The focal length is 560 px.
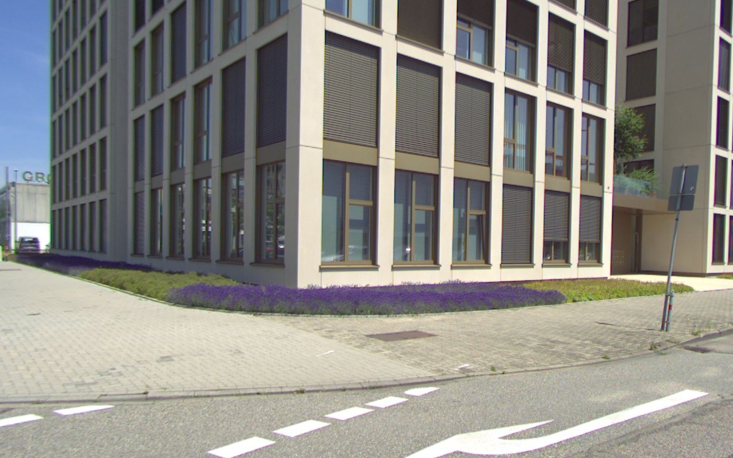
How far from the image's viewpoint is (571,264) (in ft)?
77.6

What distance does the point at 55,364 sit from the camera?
7.35 m

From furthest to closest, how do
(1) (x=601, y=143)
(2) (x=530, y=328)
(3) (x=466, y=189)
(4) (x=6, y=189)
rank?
(4) (x=6, y=189), (1) (x=601, y=143), (3) (x=466, y=189), (2) (x=530, y=328)

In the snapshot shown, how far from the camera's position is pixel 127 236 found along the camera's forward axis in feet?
94.3

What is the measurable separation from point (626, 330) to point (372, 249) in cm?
806

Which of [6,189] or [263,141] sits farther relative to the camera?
[6,189]

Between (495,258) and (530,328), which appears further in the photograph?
(495,258)

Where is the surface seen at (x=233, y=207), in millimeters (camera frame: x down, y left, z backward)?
(-737, 4811, -20417)

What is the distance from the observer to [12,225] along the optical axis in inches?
2439

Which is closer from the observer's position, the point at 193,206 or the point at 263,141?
the point at 263,141

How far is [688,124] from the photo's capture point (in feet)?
113

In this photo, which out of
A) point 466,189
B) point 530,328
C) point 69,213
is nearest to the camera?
point 530,328

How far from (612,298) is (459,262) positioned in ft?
17.1

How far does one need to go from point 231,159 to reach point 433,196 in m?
7.06

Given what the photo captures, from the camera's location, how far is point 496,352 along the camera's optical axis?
8.79m

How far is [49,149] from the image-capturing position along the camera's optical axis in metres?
47.1

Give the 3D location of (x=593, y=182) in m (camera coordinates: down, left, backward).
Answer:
(-2.03, -10.28, -24.92)

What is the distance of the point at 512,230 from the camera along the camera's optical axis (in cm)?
2144

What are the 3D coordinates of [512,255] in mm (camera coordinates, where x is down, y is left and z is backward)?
(980, -5687, -21386)

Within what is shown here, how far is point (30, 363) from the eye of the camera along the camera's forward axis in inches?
291

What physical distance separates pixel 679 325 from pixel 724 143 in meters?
28.4

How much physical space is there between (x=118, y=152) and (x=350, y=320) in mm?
25578

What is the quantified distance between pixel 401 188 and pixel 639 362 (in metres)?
11.0
